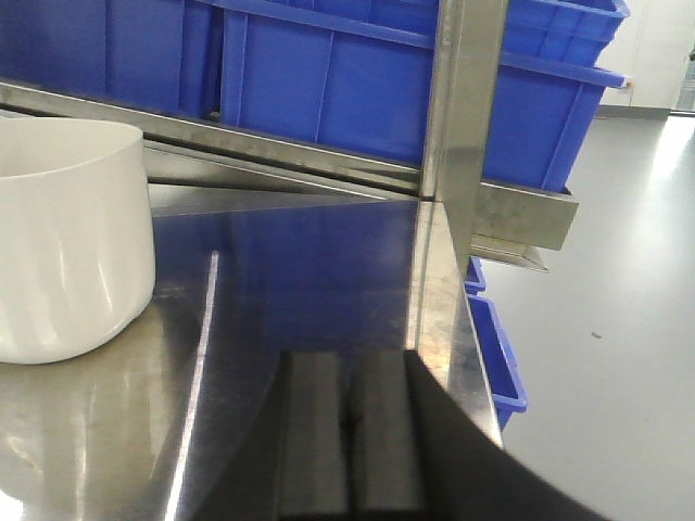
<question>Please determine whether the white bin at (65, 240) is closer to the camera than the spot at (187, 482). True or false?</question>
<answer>False</answer>
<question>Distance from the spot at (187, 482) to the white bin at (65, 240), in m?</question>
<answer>The distance is about 0.143 m.</answer>
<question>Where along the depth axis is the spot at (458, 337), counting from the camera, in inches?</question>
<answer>Its depth is about 14.5 in.</answer>
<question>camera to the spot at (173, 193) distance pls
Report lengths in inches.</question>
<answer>Estimated at 23.6 in.</answer>
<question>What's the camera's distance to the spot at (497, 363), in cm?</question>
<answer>Roughly 118.7 cm from the viewpoint.</answer>
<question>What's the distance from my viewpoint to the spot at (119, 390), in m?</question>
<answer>That's 0.301 m.</answer>
